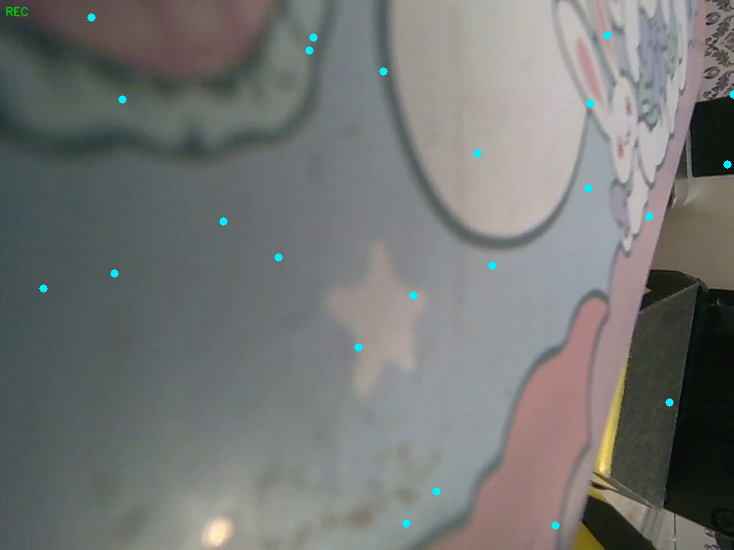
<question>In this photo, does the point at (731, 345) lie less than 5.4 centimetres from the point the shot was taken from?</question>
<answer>no</answer>
